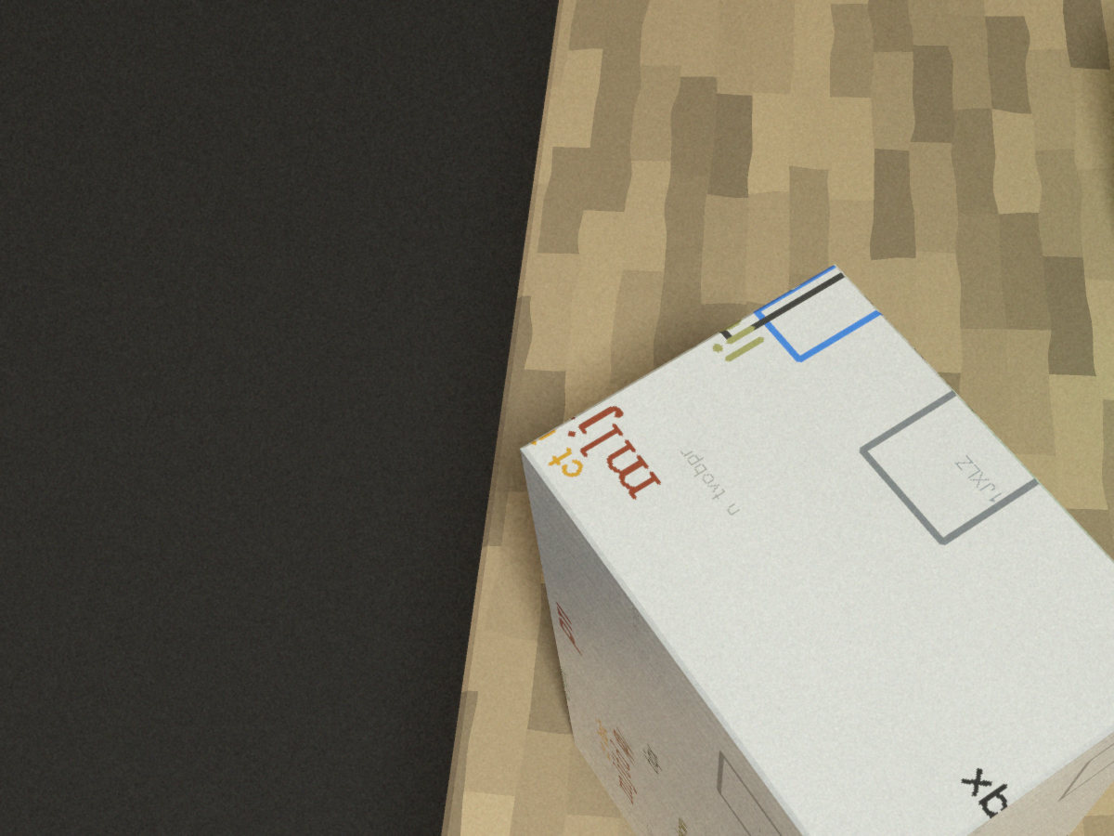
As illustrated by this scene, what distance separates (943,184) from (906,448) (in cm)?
25.3

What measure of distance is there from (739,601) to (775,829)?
0.120ft

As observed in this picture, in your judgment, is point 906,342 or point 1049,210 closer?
point 906,342

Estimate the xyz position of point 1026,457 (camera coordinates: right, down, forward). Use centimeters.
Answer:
(13.6, 1.1, 43.5)

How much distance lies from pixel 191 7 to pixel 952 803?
56.70 inches

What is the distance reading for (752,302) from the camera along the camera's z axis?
1.540 ft

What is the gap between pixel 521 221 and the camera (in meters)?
1.351

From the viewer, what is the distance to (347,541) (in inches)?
47.24

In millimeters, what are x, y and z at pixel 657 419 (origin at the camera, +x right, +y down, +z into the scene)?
(18, 0, 264)

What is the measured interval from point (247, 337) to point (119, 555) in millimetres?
221

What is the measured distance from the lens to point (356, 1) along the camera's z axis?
1.507 metres

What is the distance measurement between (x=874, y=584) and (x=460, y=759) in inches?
7.31

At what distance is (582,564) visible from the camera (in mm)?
267

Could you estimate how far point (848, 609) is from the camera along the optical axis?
0.243 metres

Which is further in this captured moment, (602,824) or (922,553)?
(602,824)

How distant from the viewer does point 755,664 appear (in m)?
0.239

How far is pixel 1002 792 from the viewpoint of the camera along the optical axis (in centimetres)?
22.6

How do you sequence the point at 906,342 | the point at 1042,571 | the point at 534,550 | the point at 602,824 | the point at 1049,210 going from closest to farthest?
1. the point at 1042,571
2. the point at 906,342
3. the point at 602,824
4. the point at 534,550
5. the point at 1049,210

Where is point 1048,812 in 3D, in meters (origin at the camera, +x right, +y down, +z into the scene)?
(0.086, 0.069, 0.264)

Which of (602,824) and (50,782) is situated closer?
(602,824)

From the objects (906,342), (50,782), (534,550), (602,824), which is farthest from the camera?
(50,782)

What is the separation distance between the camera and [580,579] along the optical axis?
0.906ft

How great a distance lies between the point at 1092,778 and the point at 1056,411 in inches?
7.77
